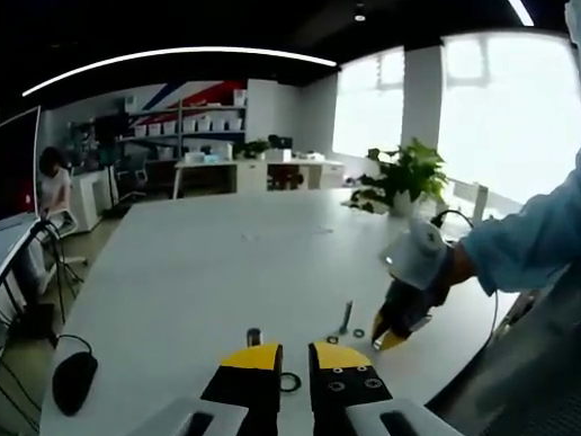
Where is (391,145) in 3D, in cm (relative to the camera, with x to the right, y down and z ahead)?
(141.5, -104.1, 307.0)

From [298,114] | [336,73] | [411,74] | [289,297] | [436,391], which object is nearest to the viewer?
[436,391]

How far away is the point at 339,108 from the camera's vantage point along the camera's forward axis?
4171 mm

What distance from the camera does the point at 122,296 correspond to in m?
0.381

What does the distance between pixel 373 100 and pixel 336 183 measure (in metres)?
1.493

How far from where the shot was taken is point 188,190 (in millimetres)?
4222

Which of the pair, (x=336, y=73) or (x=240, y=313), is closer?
(x=240, y=313)

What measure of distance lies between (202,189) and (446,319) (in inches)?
175.83

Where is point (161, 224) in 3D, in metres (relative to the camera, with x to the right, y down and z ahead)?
(-0.464, 0.017, 0.773)

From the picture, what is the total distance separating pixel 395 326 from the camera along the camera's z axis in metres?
0.283

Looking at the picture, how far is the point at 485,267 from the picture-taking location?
0.729 ft

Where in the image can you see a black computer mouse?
[76, 381]

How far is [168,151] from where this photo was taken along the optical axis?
184.55 inches

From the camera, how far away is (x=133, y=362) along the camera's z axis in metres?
0.245

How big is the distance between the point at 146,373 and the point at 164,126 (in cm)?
550.5

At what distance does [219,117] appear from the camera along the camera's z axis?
4987 mm

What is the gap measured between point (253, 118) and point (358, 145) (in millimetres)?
2741

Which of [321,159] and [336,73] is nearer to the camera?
[321,159]
